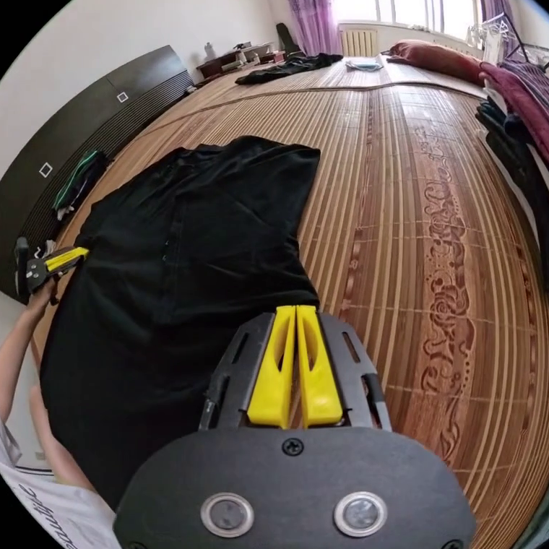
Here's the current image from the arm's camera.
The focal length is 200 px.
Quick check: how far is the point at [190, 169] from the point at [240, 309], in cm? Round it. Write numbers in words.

thirty-six centimetres

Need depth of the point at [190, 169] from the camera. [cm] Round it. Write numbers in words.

forty centimetres

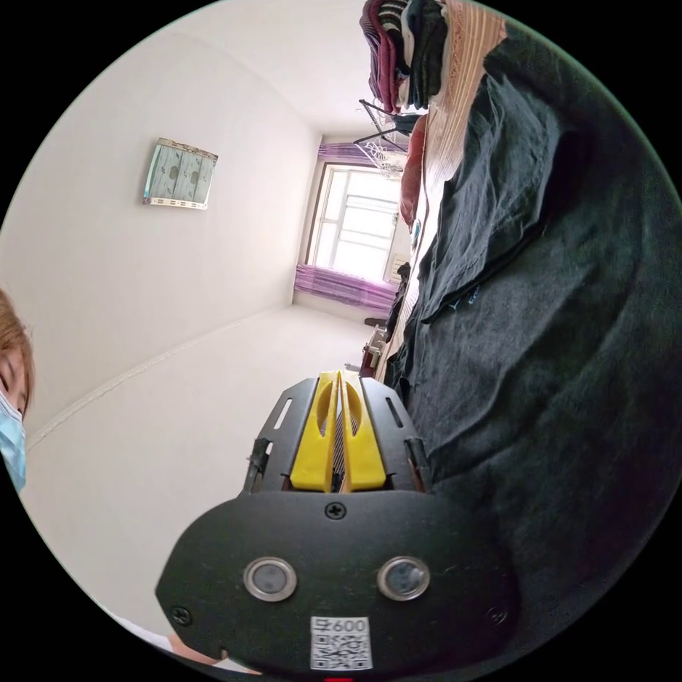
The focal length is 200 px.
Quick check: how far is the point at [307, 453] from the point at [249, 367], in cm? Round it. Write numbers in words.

two hundred seventy-six centimetres

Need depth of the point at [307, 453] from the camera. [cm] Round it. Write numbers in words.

six centimetres

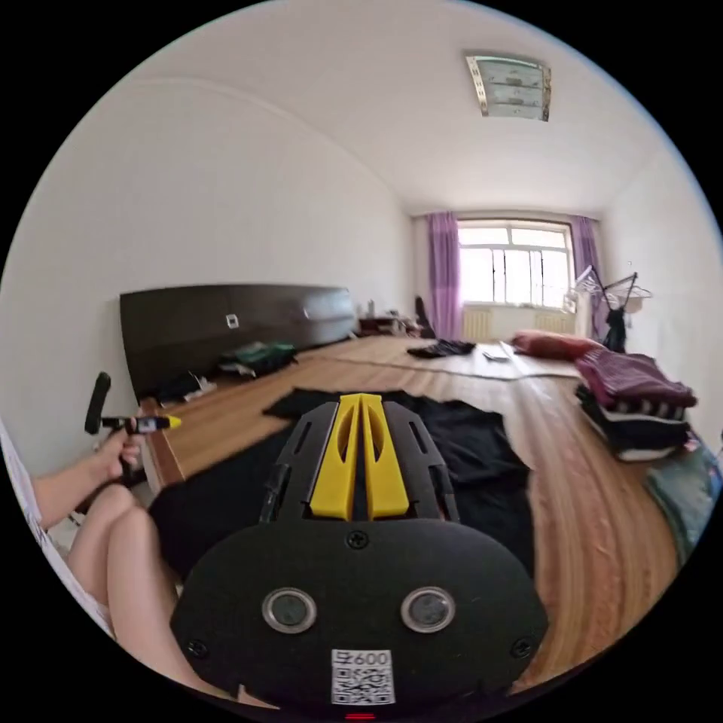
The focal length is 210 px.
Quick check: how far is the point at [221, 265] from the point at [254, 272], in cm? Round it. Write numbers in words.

thirty-one centimetres

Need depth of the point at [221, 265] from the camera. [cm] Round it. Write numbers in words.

one hundred thirty-four centimetres

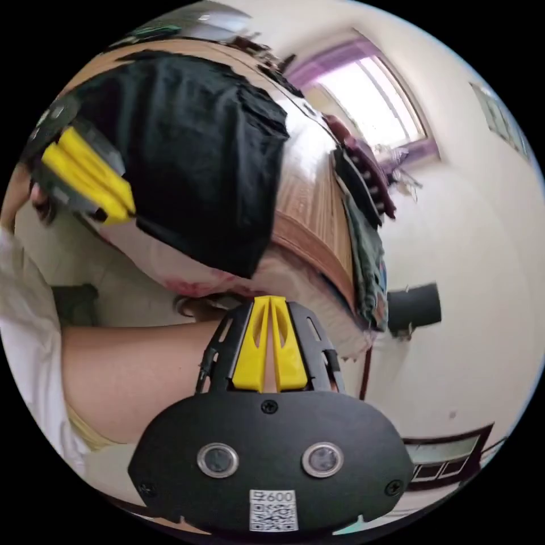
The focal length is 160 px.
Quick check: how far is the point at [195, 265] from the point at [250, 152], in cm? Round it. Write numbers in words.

twenty-six centimetres

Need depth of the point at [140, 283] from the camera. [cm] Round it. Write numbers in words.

sixty-four centimetres

